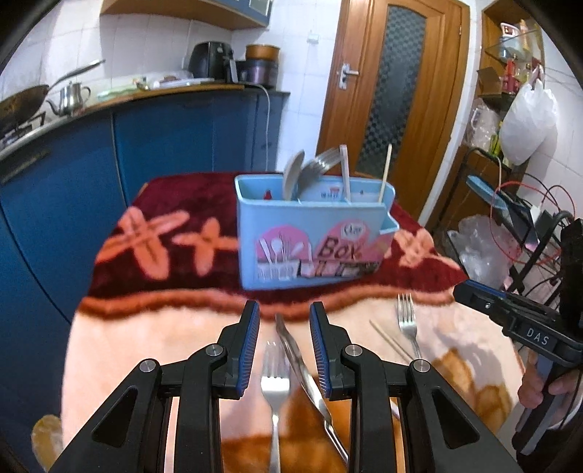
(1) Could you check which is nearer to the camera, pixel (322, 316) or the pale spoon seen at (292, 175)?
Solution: pixel (322, 316)
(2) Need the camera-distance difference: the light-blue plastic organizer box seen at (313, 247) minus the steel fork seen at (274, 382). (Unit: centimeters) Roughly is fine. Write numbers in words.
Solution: six centimetres
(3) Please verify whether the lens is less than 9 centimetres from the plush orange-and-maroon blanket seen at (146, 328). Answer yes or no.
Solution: no
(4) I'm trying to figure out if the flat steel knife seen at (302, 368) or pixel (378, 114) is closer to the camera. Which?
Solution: the flat steel knife seen at (302, 368)
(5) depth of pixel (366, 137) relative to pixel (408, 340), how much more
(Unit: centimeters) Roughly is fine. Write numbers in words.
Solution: one hundred five centimetres
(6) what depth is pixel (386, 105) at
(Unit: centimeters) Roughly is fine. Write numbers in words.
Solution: one hundred nine centimetres
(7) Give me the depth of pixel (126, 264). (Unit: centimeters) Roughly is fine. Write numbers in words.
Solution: twenty-four centimetres
